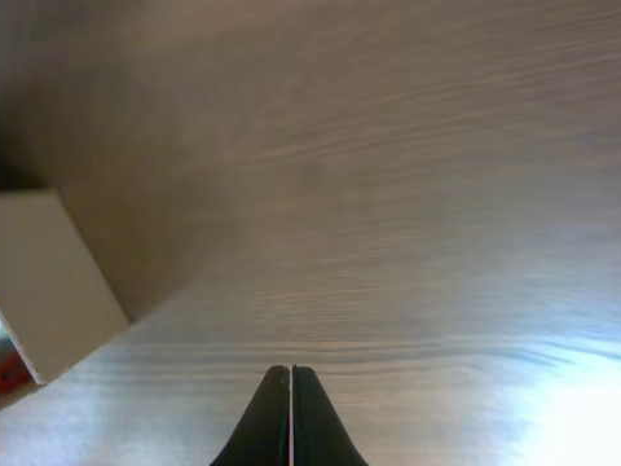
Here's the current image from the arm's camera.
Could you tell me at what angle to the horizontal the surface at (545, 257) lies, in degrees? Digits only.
0

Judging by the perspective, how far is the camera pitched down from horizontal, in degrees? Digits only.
75

